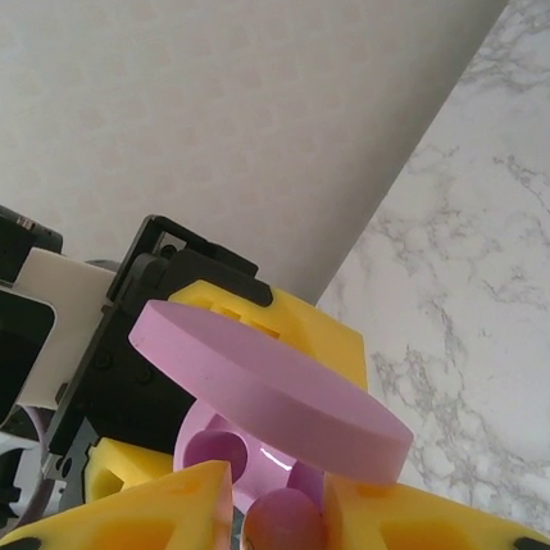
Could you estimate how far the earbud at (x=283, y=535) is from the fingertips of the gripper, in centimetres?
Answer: 1cm
